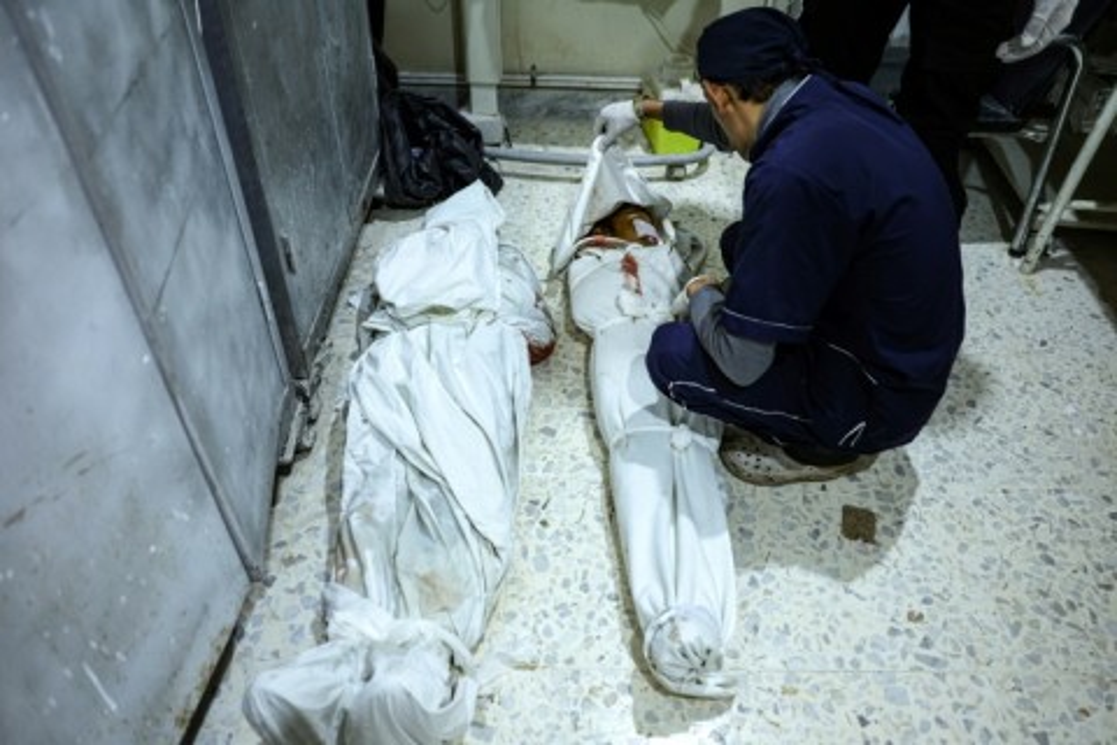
ok so the white cloth wrapping at (655, 438) and the black cap on head, which one is further away from the camera in this shot
The white cloth wrapping
Guess how far the man's shoe is from the lens.
Approx. 7.2 feet
which one closer to camera, the point at (434, 362) or the point at (759, 203)?
The point at (759, 203)
